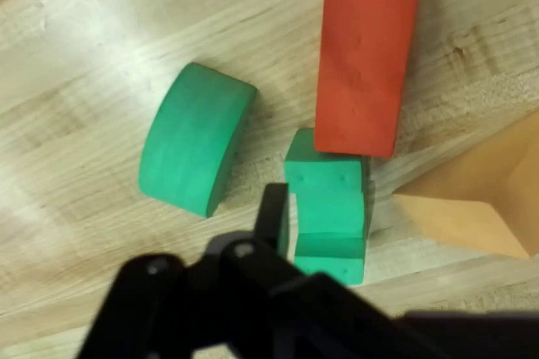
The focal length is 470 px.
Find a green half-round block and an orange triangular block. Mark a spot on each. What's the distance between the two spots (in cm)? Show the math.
Green half-round block: at (193, 140), depth: about 22.5 cm
Orange triangular block: at (501, 181), depth: about 20.9 cm
Difference across the image: about 14.2 cm
Depth difference = 22.5 - 20.9 = 1.6 cm
Straight-line distance = sqrt(difference across the image^2 + depth difference^2) = sqrt(14.2^2 + 1.6^2) = 14.3 cm
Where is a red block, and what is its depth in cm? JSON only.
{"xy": [366, 62], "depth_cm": 19.5}
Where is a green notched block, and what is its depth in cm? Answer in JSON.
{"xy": [330, 202], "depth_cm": 24.6}
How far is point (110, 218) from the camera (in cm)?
29.7
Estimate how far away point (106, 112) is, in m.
0.266
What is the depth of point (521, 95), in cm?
23.4
